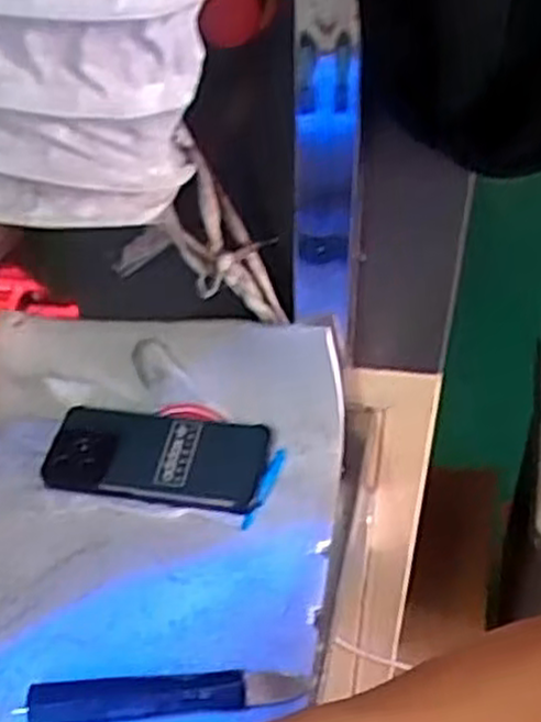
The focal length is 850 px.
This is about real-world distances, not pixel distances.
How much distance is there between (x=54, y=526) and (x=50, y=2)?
0.363m

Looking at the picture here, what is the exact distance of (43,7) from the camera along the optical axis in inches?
13.61

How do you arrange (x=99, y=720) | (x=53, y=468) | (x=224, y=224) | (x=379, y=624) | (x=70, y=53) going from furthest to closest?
(x=379, y=624) → (x=53, y=468) → (x=224, y=224) → (x=99, y=720) → (x=70, y=53)

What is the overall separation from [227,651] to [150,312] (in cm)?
29.0

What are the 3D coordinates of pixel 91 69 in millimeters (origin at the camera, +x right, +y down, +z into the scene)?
(-79, -126, 384)

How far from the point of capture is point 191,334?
675 mm

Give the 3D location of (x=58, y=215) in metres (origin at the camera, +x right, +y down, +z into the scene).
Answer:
(-0.106, -0.071, 0.426)

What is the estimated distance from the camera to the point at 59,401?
0.676 metres

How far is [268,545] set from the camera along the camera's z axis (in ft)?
1.913

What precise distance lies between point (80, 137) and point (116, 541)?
0.289 metres

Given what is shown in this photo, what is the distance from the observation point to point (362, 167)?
0.570m

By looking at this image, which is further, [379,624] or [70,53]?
[379,624]

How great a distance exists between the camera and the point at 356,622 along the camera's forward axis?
0.830 meters

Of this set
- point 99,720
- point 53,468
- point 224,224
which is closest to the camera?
point 99,720

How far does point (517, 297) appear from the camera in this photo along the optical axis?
1080 millimetres

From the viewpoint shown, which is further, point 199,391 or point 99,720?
point 199,391

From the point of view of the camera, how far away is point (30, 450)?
648mm

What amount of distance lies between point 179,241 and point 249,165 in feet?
0.611

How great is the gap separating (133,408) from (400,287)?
8.85 inches

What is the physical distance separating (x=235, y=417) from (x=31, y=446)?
0.163 metres

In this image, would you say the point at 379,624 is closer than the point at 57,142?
No

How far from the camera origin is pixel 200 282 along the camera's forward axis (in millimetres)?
565

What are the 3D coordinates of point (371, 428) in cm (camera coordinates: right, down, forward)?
(8.3, 5.7, 71.6)
